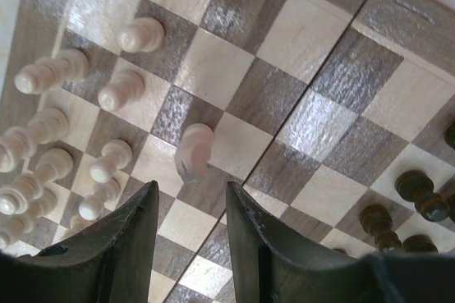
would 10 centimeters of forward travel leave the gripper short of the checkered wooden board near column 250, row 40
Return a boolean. false
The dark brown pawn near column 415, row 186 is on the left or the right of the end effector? Looks like right.
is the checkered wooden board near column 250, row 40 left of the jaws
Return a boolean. false
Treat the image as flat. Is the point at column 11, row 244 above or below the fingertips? In the image, the point at column 11, row 244 is below the fingertips.
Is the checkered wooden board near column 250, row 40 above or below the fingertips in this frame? In the frame, the checkered wooden board near column 250, row 40 is above the fingertips.
